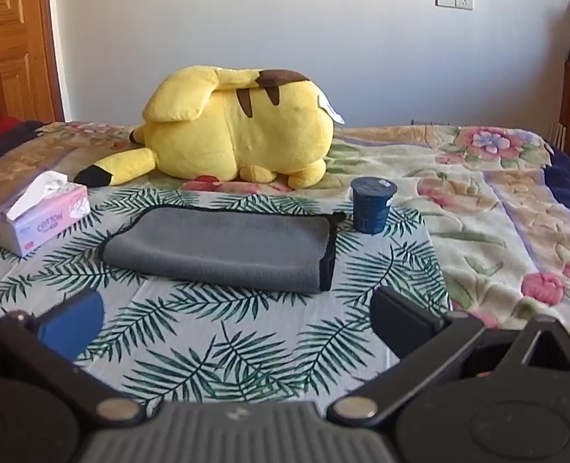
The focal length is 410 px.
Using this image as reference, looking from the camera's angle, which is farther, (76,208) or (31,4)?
(31,4)

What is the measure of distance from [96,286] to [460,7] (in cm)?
166.6

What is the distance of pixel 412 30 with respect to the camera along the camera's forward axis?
1.466 metres

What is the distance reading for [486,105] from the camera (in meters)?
1.562

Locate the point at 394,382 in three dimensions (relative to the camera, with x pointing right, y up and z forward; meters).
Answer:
(0.020, -0.027, 0.068)

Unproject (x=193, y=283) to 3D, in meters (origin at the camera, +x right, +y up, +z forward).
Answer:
(-0.106, -0.062, 0.466)

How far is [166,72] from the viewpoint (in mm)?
1700

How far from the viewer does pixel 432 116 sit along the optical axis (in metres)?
1.632

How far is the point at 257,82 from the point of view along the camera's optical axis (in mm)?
730

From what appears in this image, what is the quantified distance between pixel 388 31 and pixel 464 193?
1063 mm

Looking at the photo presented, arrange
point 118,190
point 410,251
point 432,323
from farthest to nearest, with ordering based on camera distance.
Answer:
point 118,190
point 410,251
point 432,323

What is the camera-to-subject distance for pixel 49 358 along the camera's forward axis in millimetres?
67

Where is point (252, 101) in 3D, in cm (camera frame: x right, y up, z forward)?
(-6.0, 24.7, 73.7)

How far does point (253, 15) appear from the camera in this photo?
5.003ft

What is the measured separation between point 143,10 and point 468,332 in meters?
1.916

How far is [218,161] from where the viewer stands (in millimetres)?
746

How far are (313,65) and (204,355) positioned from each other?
1495 mm

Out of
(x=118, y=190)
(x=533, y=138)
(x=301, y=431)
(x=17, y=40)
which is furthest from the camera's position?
(x=17, y=40)

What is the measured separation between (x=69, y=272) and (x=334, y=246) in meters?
0.342

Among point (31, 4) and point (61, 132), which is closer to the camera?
point (61, 132)

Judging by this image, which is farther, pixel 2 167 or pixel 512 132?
pixel 512 132

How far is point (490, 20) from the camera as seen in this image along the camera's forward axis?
54.26 inches

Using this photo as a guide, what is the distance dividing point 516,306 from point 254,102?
0.568m
